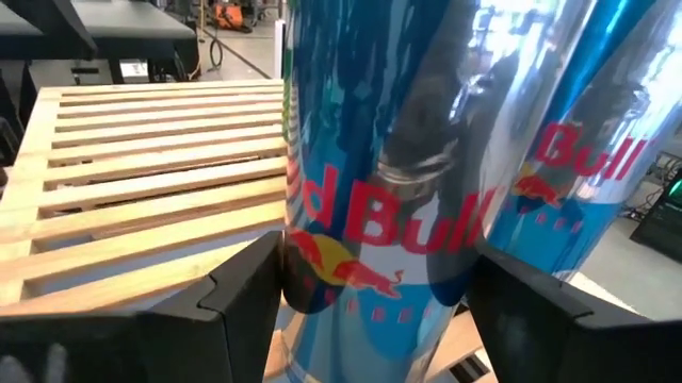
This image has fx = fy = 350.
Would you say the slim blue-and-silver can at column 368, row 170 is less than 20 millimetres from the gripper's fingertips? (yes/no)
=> No.
